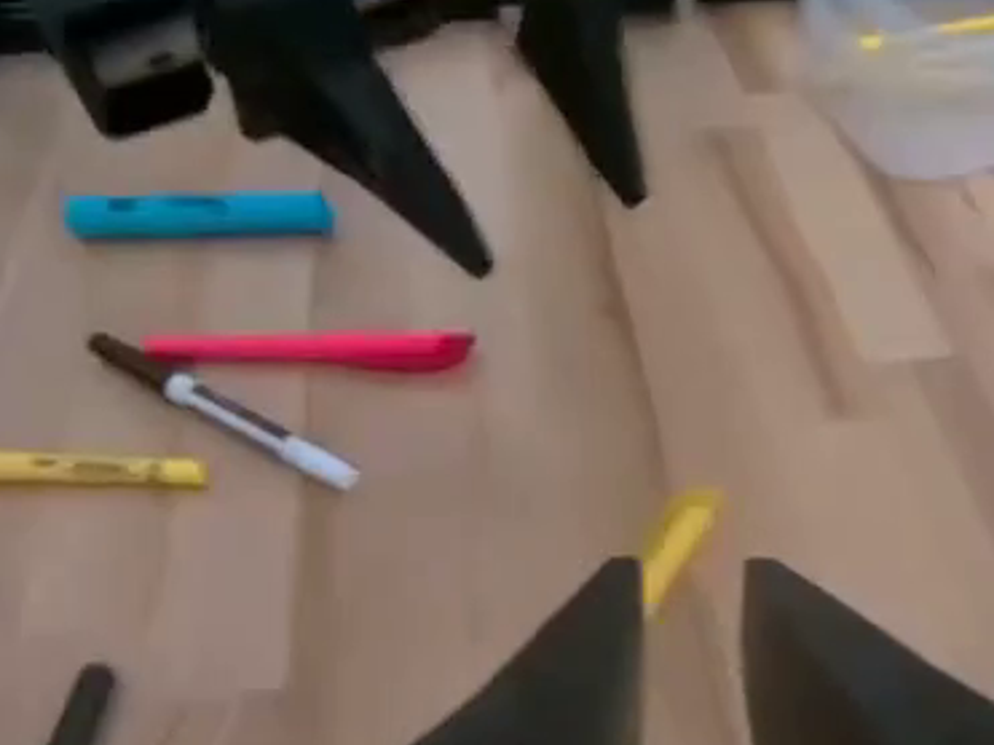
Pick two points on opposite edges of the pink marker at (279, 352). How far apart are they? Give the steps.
Real size ≈ 13.3 cm
Edges: (146, 352), (467, 352)
Size in pixels = 467 - 146 = 321 px
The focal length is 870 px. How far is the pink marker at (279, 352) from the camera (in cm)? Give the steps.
Depth = focal length · real size / size in pixels = 870 · 13.3 / 321 = 36.0 cm
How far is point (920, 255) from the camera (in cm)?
40.5
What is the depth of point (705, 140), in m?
0.455
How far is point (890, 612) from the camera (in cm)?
29.9
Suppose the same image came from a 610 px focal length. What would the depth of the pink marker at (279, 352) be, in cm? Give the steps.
Depth = focal length · real size / size in pixels = 610 · 13.3 / 321 = 25.3 cm
